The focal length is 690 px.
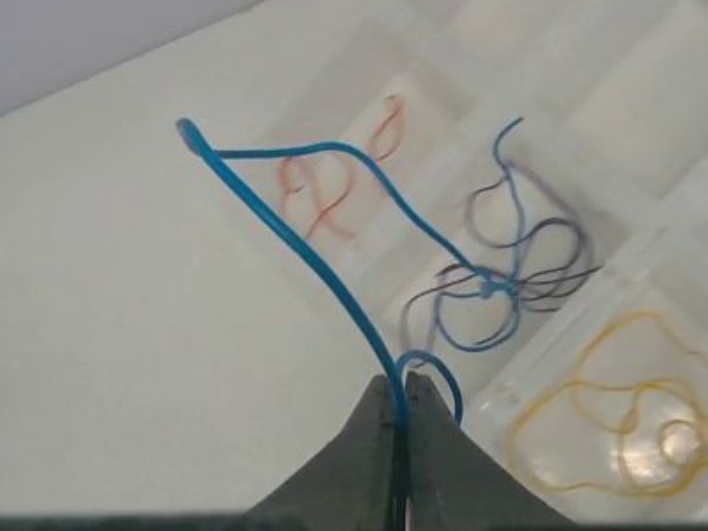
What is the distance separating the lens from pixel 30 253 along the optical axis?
0.605 metres

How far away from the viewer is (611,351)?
0.426 metres

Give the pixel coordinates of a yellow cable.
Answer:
(636,404)

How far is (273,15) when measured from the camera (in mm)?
566

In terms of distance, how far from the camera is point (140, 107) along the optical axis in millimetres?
594

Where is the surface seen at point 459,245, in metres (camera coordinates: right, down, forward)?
(0.072, -0.013, 0.469)

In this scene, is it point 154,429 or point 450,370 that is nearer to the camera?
point 450,370

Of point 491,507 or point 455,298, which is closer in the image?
point 491,507

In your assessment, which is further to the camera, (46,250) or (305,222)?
(46,250)

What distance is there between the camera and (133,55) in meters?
0.612

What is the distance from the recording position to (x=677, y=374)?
40.9 centimetres

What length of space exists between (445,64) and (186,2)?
25.1 cm

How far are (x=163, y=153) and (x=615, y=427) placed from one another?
403 millimetres

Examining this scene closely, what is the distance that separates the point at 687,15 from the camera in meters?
0.449

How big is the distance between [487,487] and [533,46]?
37.3cm

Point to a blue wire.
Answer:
(317, 264)

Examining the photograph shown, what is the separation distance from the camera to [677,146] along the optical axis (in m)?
0.437

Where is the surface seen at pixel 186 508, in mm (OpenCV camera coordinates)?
(-122, 179, 506)

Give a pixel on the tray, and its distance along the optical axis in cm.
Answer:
(645, 48), 45.5 cm

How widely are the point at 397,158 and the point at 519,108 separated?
0.119 metres
